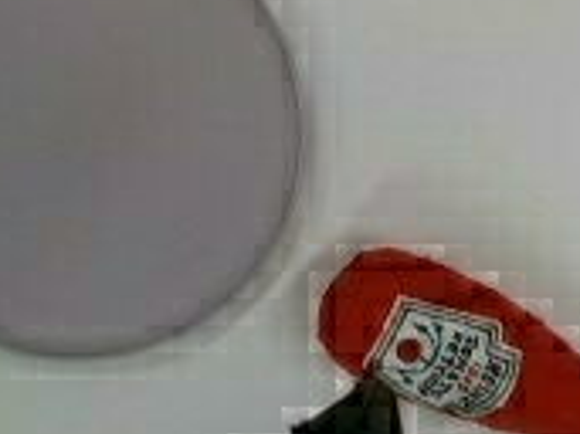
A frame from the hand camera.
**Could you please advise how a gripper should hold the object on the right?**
Gently, around its middle.

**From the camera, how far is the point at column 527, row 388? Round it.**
0.53 m

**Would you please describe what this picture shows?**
A red ketchup bottle with a white label lies on a pale surface near a large grey round object, with a dark shape at the bottom edge.

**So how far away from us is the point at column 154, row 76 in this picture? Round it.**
0.52 m

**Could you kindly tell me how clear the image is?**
It is rather blurry, with visible blocky compression.

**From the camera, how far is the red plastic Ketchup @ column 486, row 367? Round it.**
0.53 m

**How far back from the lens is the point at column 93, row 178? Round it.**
0.52 m

